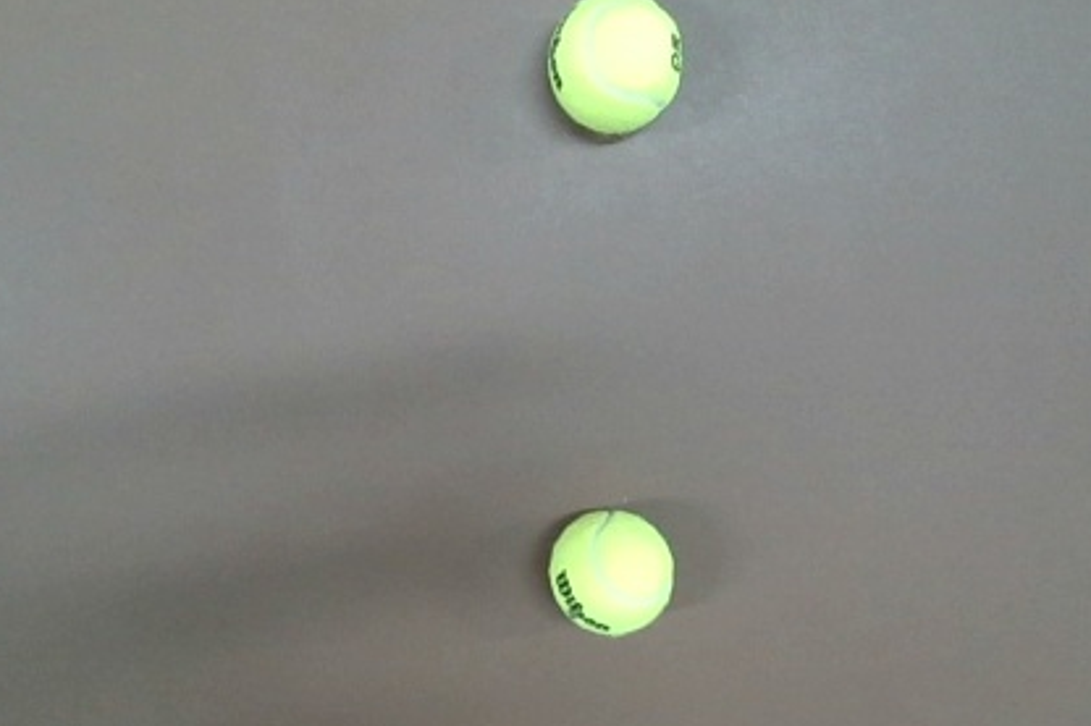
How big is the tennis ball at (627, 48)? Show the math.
Physical size ≈ 6.7 cm
Opposite edges: (565, 112), (665, 11)
Size in the image = √((665 − 565)² + (112 − 11)²) = 142 px
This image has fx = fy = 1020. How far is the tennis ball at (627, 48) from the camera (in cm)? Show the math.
Depth = focal length × physical size ÷ size in the image = 1020 × 6.7 ÷ 142 = 48.1 cm
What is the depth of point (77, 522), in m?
0.583
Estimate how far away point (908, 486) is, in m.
0.585
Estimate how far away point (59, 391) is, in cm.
56.8
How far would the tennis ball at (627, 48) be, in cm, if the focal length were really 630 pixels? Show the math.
Depth = focal length × physical size ÷ size in the image = 630 × 6.7 ÷ 142 = 29.7 cm
